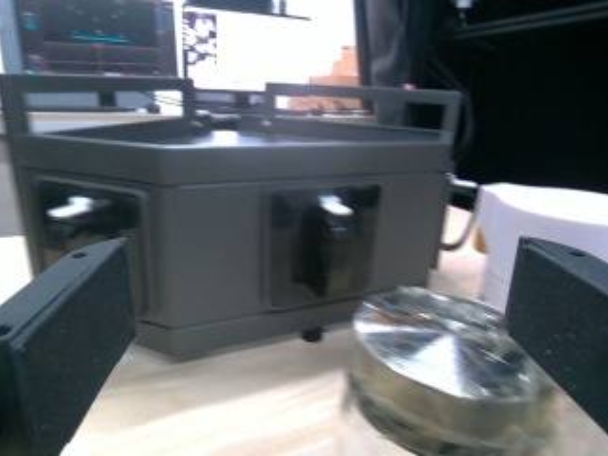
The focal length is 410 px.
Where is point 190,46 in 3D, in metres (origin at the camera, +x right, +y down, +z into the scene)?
(-0.513, -0.823, 1.841)

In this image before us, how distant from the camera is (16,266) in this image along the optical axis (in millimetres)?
457

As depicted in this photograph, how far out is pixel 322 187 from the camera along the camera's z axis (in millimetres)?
312

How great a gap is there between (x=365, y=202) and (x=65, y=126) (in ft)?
4.624

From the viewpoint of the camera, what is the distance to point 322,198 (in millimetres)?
315

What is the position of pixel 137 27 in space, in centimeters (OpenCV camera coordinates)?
(-72.8, -87.8, 176.0)

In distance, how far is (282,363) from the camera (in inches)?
12.46

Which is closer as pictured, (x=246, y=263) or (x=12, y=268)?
(x=246, y=263)

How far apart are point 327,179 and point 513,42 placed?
4.696ft

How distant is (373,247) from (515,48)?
142.6 cm

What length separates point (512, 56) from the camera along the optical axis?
145.7cm

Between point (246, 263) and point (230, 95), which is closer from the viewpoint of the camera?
point (246, 263)

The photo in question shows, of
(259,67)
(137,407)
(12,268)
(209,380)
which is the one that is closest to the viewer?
(137,407)

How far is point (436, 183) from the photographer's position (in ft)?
1.208

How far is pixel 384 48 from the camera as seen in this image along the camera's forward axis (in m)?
1.651

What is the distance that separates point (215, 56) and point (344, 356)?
1857 millimetres

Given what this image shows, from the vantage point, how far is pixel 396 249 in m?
0.366

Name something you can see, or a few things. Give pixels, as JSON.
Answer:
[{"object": "jar", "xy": [437, 371]}]
